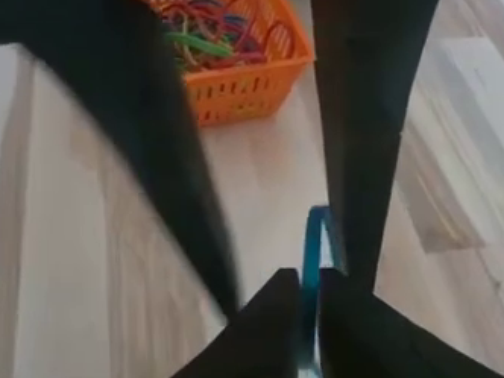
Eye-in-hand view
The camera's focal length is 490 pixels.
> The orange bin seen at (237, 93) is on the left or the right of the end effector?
My answer: left.
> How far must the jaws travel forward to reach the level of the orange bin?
It's 20.3 centimeters.
